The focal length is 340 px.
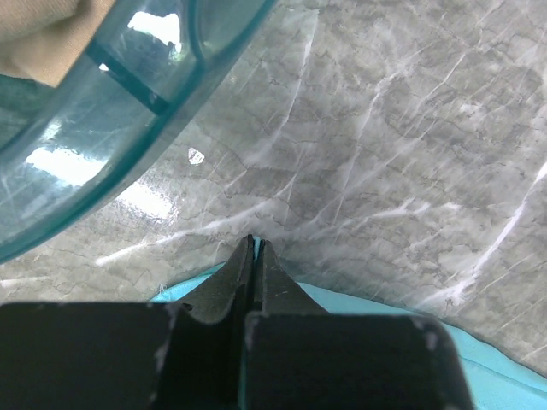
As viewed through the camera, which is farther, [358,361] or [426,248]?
[426,248]

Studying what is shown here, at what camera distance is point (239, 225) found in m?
0.15

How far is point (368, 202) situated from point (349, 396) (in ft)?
0.42

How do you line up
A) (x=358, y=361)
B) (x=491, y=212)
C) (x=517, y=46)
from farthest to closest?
1. (x=491, y=212)
2. (x=517, y=46)
3. (x=358, y=361)

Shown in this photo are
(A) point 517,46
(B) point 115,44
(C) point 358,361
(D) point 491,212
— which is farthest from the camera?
(D) point 491,212

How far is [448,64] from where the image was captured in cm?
13.7

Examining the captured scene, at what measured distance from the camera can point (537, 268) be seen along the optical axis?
0.17m

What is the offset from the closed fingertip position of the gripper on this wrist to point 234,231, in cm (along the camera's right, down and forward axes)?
(-1.1, -0.7, 0.1)

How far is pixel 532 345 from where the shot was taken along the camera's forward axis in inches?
7.27

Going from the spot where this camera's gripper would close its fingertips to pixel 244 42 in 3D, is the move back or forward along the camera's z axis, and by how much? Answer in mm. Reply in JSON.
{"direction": "back", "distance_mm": 83}

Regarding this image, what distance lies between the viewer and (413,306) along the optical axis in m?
0.17

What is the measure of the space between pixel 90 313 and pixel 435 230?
6.22 inches

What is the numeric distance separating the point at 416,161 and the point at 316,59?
6.2cm

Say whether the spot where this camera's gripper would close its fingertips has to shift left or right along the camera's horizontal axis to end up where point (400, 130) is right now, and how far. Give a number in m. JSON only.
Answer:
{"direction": "right", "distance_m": 0.061}

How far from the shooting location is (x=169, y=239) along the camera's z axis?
0.15 meters

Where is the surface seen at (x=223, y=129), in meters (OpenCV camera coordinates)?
(-0.020, -0.032, 0.137)

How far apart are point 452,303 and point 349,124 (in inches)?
4.29

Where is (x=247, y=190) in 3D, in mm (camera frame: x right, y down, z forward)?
(-11, -7, 145)

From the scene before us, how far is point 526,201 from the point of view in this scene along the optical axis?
0.16 meters

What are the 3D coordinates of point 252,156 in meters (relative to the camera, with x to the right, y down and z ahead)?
(-0.008, -0.021, 0.141)

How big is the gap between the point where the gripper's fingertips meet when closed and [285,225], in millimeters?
16

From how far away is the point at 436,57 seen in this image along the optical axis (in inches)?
5.35

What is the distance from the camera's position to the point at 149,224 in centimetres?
14.6

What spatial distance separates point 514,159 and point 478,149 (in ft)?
0.06

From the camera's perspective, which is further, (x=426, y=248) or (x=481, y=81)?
(x=426, y=248)

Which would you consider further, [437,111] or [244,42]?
[437,111]
